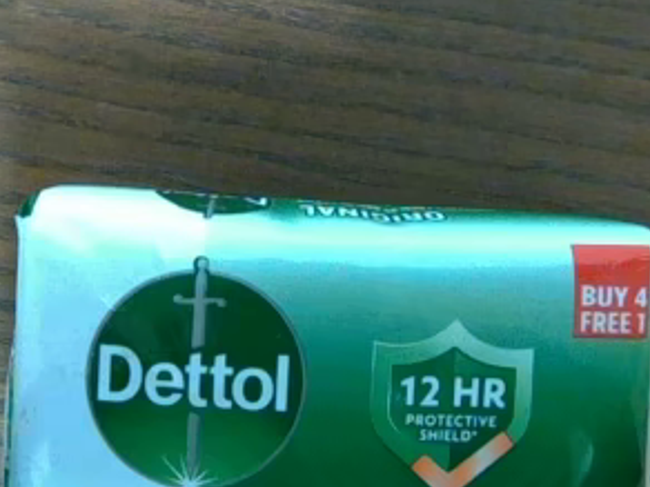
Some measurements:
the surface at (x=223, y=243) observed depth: 93 millimetres
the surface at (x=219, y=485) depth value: 93 millimetres
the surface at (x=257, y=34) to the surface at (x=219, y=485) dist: 70 millimetres
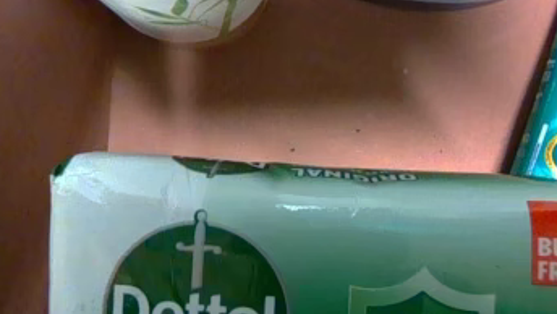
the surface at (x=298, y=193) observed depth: 74 millimetres
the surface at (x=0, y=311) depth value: 105 millimetres
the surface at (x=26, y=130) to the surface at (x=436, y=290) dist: 89 millimetres
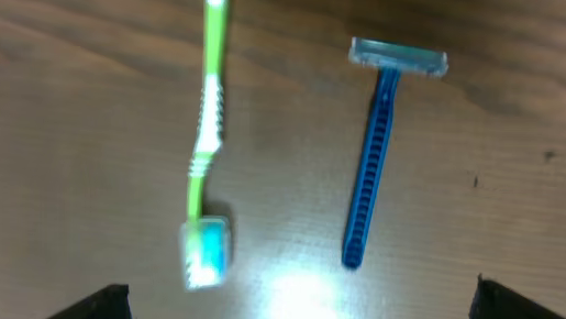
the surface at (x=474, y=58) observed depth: 169 millimetres
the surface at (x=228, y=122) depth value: 184 millimetres
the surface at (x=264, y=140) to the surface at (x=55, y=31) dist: 118 millimetres
